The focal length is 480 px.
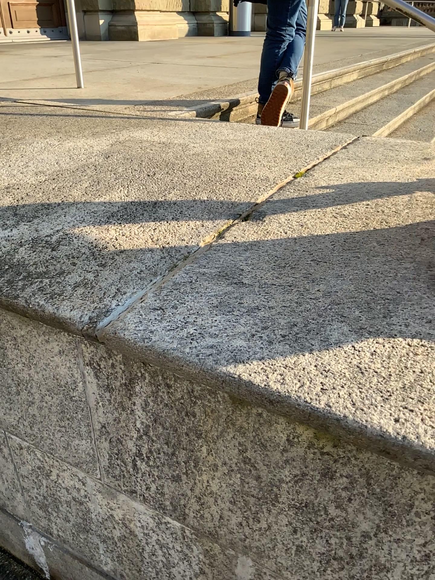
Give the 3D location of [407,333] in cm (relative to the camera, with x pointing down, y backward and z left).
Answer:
(7, -66, -26)

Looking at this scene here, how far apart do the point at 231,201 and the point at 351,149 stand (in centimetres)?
64

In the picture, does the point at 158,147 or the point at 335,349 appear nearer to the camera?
the point at 335,349

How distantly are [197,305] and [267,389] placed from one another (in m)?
0.20

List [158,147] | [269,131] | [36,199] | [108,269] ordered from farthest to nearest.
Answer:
[269,131] > [158,147] > [36,199] > [108,269]

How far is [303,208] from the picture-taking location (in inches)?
41.2

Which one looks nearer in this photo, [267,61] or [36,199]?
[36,199]

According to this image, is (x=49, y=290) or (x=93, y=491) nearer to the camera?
(x=49, y=290)

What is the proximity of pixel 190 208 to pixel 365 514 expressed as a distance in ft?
2.21

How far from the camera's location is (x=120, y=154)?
145cm

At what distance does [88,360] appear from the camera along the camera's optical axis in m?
0.94

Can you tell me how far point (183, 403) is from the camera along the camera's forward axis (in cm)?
85

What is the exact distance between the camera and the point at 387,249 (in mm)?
874

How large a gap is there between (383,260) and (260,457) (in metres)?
0.40

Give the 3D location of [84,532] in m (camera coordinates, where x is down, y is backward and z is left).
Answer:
(0.68, -1.31, 0.36)

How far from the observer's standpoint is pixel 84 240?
3.04 ft

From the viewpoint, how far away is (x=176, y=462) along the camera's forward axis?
943 mm

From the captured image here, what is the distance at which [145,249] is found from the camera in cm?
89

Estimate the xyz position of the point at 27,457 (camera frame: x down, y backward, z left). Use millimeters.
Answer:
(460, -1275, 501)

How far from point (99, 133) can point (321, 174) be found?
0.86 m

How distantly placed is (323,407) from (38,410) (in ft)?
2.67

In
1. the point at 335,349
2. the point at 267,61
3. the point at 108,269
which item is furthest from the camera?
the point at 267,61

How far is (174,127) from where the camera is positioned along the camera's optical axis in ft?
6.15
